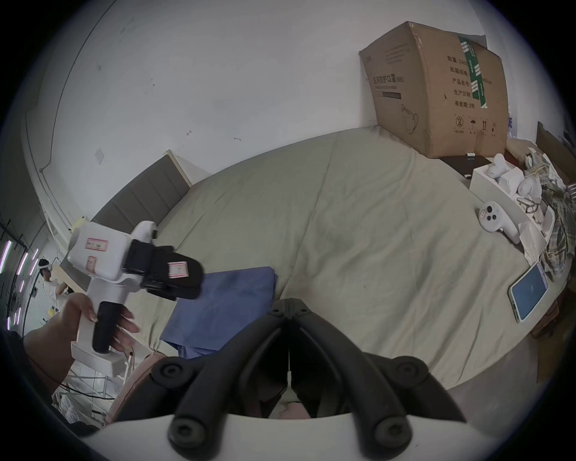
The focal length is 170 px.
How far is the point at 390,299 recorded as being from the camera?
21.9 centimetres

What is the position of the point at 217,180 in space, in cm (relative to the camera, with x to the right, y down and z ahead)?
(-44.8, -32.2, 100.3)

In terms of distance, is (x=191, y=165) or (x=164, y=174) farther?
(x=191, y=165)

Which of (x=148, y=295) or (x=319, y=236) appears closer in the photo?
(x=319, y=236)

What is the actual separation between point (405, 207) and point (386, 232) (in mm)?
93

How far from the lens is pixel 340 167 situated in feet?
1.82

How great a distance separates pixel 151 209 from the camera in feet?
2.95

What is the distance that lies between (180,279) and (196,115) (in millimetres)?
1274

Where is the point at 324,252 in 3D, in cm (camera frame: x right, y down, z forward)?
(7.2, 4.3, 32.8)

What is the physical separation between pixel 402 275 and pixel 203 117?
136.7 cm

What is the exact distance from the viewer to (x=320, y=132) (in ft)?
3.19

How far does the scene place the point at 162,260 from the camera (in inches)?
6.41

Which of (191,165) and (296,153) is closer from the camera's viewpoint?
(296,153)

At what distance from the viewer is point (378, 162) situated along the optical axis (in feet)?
1.66

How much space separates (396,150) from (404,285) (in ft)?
1.86

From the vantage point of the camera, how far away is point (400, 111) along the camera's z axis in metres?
0.52

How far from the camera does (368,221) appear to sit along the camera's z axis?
0.34 m
